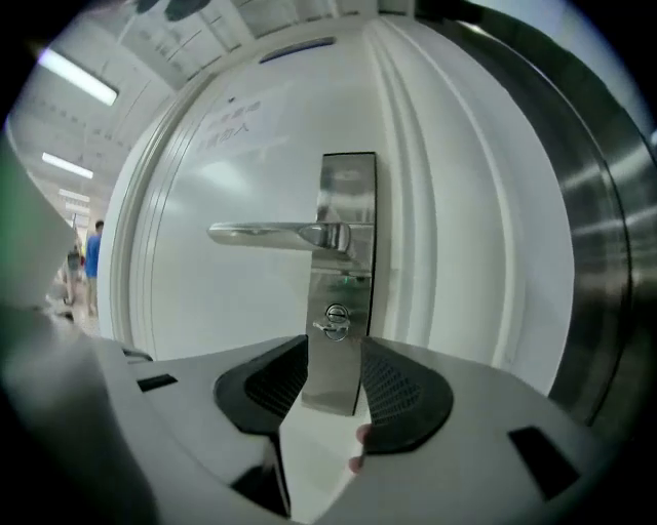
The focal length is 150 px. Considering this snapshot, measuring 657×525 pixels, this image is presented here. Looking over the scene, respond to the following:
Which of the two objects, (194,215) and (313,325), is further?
(194,215)

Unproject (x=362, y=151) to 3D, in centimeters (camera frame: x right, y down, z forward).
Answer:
(4.2, -14.3, 17.3)

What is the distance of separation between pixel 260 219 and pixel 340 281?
0.135 metres

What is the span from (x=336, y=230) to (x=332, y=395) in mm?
180

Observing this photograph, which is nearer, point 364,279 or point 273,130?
point 364,279

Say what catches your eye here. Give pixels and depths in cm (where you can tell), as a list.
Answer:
- door handle (273,235): 11.2 cm
- lock plate (348,195): 16.6 cm
- person (94,256)
- key (332,326): 15.3 cm

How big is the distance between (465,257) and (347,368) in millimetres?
155

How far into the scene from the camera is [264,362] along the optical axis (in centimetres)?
6.6

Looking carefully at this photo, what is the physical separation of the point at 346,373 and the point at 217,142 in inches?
18.88

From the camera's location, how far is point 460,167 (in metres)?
0.106

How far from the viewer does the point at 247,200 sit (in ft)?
0.666

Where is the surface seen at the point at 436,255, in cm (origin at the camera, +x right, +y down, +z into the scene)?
(8.8, -0.5, 11.4)

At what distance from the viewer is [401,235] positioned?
12.8 cm

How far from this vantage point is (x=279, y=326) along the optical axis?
0.568 feet

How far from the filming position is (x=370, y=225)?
0.154 m

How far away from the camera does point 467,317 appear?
9.6 centimetres

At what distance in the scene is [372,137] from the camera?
0.172 metres

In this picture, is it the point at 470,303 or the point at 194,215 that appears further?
the point at 194,215
